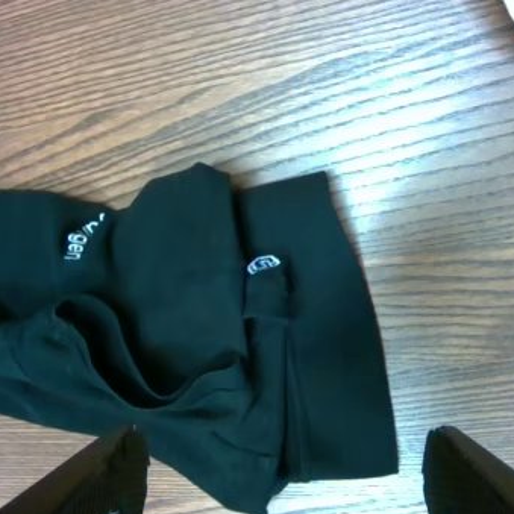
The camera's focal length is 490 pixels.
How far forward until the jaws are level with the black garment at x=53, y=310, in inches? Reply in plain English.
Looking down the gripper's axis, the fingertips are behind the black garment at x=53, y=310 by 7.3 inches.
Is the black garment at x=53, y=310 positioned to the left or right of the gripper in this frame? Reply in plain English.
Relative to the end effector, the black garment at x=53, y=310 falls on the left.
